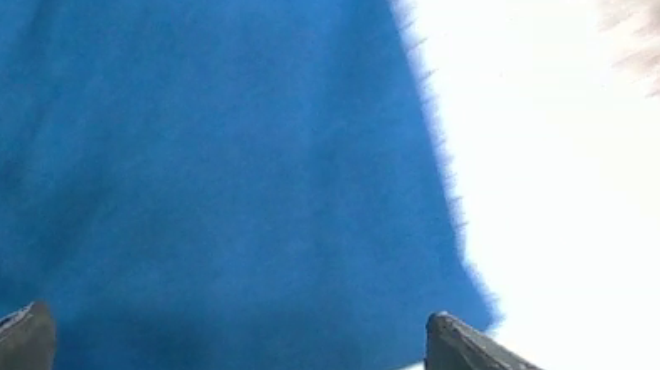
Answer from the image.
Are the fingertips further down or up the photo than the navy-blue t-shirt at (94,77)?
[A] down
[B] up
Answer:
[A] down
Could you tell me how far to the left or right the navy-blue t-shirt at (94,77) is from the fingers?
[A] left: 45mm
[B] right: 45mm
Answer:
[A] left: 45mm
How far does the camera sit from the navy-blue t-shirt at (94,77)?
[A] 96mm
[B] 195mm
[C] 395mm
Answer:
[B] 195mm
